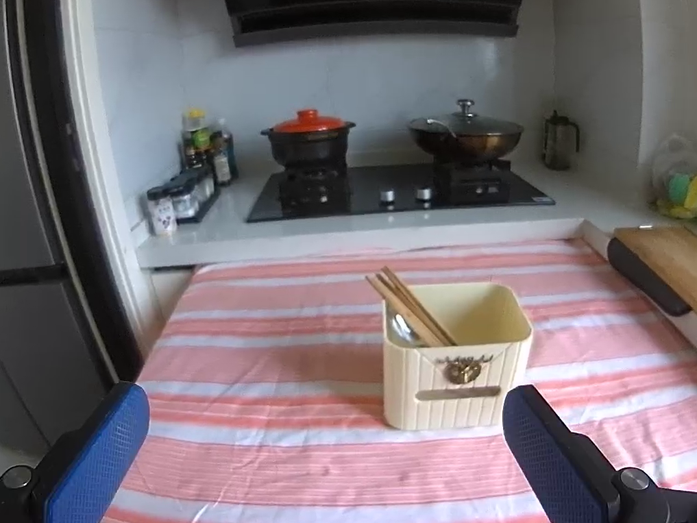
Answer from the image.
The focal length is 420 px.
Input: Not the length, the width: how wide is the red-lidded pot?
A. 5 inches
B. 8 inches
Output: B
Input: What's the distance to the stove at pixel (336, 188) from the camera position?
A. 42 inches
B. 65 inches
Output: A
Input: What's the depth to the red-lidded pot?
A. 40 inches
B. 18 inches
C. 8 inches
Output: A
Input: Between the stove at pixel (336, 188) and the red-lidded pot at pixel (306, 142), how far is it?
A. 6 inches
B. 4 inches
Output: A
